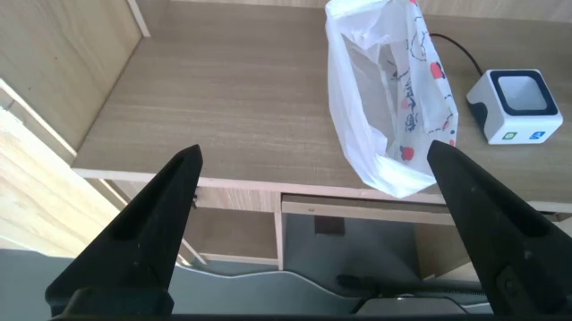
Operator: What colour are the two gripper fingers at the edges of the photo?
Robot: Black
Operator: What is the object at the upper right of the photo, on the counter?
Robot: It is a small white box-shaped device with a dark-rimmed recess on top and a black cable.
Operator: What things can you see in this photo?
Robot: A counter, an open plastic bag, a small white device, cables and gripper fingers
Operator: How far does the point at (64, 154) lie from the point of view of this shot? Use centimeters. Leave out the unit.
Robot: 44.1
Operator: How far away does the bag located at (393, 97) sit from the point where this was shot? Use centimeters. Leave out the unit.
Robot: 53.0
Operator: What's the distance between the point at (163, 129) and the bag located at (393, 97)? Use centimeters. Leave out the unit.
Robot: 39.9
